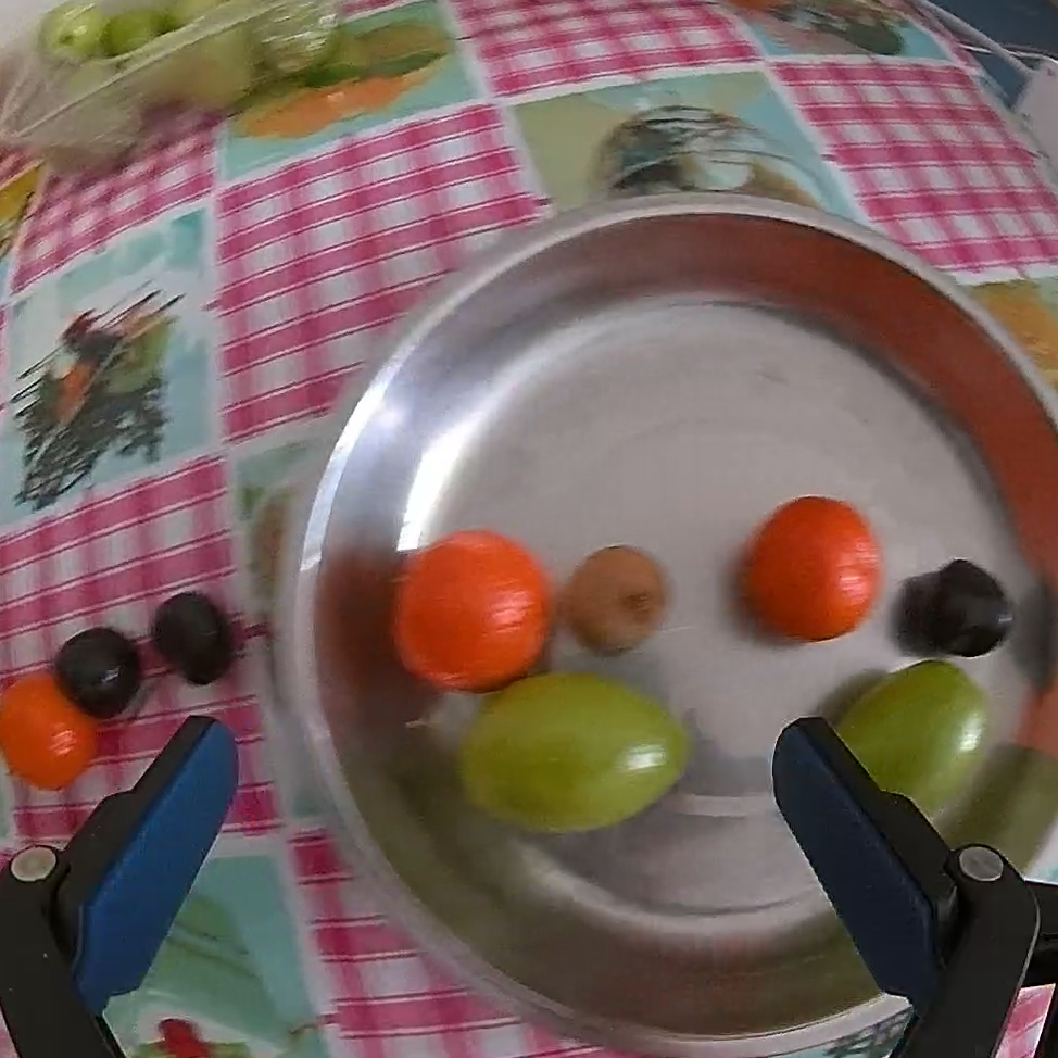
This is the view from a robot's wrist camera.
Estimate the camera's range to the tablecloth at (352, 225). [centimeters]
It's 22.8 cm away.
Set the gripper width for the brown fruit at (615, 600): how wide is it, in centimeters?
Close to 2.8 cm.
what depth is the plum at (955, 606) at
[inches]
6.0 in, roughly.
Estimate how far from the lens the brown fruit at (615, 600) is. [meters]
Roughly 0.161 m.
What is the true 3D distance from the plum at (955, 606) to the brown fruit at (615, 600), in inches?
The distance is about 3.9 in.
